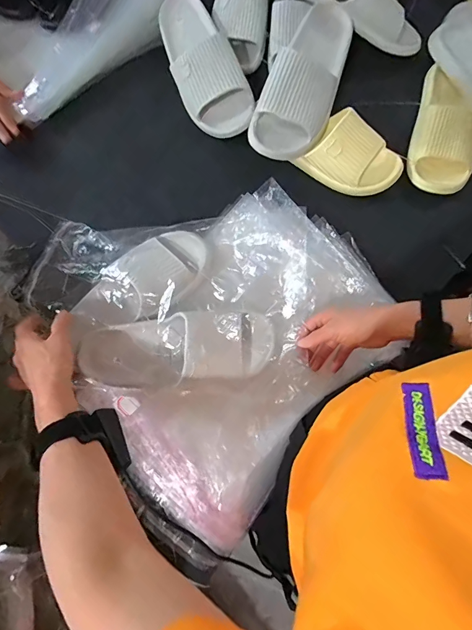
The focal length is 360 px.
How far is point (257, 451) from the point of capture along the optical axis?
48.1cm

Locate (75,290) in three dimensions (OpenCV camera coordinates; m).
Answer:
(-0.253, -0.039, 0.577)

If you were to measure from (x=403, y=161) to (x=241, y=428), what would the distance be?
20.08 inches

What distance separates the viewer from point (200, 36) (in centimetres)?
64.5

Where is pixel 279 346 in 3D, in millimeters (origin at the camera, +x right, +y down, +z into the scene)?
(58, 42, 490)

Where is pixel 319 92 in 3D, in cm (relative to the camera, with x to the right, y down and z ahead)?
(13.4, -35.9, 58.5)

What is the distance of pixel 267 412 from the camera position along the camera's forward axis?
0.482m

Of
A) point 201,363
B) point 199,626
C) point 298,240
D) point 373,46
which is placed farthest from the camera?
point 373,46

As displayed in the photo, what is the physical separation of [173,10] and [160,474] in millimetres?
759

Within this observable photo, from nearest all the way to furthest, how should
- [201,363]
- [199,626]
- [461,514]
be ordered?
[461,514]
[199,626]
[201,363]

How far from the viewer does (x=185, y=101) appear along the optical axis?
2.070 ft

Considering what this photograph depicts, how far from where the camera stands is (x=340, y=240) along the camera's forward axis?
0.542 meters

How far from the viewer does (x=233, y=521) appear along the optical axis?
48.1cm

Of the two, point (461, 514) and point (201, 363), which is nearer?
point (461, 514)

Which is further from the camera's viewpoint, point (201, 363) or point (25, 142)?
point (25, 142)

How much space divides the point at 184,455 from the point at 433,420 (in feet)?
1.150

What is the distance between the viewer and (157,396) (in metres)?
0.478

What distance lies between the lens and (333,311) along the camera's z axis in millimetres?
463

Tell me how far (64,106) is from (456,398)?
0.733 meters

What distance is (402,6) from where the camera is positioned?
682mm

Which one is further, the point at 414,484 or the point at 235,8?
the point at 235,8

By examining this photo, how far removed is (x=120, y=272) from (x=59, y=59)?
42.9 cm

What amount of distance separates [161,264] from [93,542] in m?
0.331
